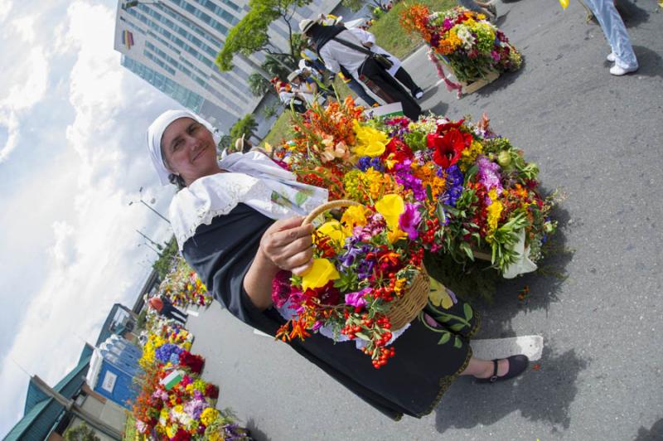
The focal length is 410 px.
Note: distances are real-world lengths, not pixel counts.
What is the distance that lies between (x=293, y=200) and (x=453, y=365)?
4.77ft

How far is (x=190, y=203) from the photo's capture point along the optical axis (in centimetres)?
225

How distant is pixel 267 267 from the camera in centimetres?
191

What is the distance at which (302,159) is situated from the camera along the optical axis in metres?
2.88

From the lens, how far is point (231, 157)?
9.08ft

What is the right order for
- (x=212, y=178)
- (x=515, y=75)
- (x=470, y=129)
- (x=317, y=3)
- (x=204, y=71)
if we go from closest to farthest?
(x=212, y=178)
(x=470, y=129)
(x=515, y=75)
(x=317, y=3)
(x=204, y=71)

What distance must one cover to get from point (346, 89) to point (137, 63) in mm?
79039

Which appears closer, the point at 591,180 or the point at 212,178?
the point at 212,178

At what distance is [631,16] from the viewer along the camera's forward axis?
4.37 meters

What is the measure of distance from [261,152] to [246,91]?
6528 centimetres

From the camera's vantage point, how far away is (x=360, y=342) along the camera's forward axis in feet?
7.45

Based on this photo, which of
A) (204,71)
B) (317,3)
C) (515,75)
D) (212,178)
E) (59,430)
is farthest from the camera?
(204,71)

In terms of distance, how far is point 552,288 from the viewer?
2.99m

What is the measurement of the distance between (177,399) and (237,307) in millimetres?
4999

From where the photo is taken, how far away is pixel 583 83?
4211 mm

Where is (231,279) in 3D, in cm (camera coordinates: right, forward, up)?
(-53, 218, -32)

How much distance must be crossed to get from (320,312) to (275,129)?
2936 centimetres

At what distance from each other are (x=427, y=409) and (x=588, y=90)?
11.4ft

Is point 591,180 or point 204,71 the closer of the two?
point 591,180

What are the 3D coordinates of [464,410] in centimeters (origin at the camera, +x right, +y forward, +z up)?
(99, 304, -141)

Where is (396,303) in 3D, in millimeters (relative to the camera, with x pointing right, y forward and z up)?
(300, 1889, -384)

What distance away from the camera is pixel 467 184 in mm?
2924

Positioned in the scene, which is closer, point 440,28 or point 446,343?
point 446,343
